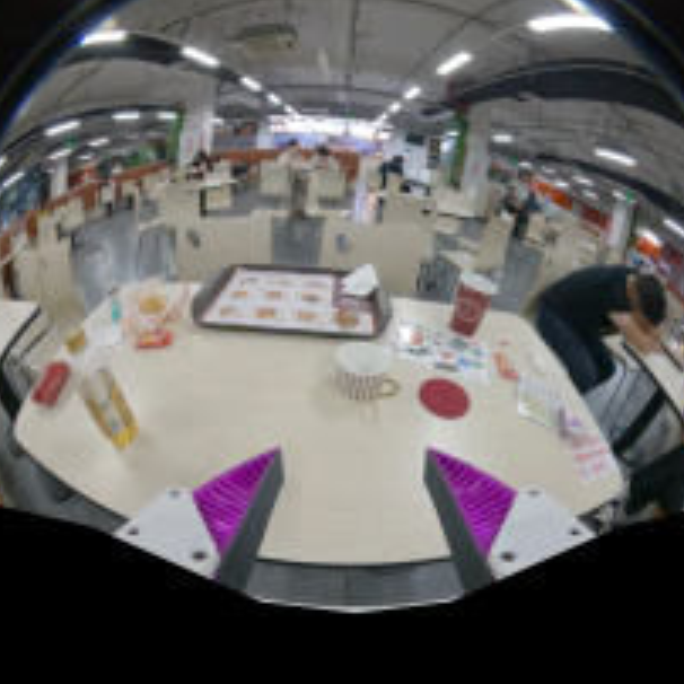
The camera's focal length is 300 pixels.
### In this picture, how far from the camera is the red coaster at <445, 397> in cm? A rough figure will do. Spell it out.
Forty-seven centimetres.

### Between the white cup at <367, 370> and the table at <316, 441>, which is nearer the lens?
The table.

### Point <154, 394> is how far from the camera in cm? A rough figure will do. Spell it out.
Forty centimetres.

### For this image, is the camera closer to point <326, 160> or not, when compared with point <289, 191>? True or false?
False.

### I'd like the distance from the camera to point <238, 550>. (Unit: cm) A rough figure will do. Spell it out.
Seven centimetres.

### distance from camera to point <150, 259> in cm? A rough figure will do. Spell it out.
Two hundred seventy-seven centimetres.

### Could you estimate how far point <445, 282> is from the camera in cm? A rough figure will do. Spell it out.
Two hundred seventy-nine centimetres.

